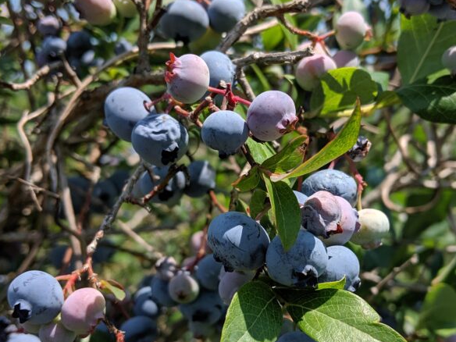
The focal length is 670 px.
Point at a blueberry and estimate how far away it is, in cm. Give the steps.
Position in the image: (297, 261)
Opposite edges: (267, 268), (325, 254)
Size in pixels = sqrt((325 - 267)**2 + (268 - 254)**2) = 60 px
Real size ~ 1.4 cm
Depth = focal length * real size / size in pixels = 670 * 1.4 / 60 = 15.6 cm
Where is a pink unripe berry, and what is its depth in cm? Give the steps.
Position in the image: (329, 215)
Opposite edges: (302, 205), (358, 226)
Size in pixels = sqrt((358 - 302)**2 + (226 - 205)**2) = 60 px
Real size ~ 1.4 cm
Depth = focal length * real size / size in pixels = 670 * 1.4 / 60 = 15.6 cm
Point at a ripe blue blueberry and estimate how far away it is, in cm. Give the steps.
Position in the image: (237, 241)
Opposite edges: (211, 219), (264, 263)
Size in pixels = sqrt((264 - 211)**2 + (263 - 219)**2) = 69 px
Real size ~ 1.5 cm
Depth = focal length * real size / size in pixels = 670 * 1.5 / 69 = 14.6 cm
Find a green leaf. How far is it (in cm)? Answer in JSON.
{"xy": [347, 326], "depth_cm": 15.3}
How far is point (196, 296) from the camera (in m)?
0.23
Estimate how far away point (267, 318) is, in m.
0.15
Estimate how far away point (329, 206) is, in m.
0.16
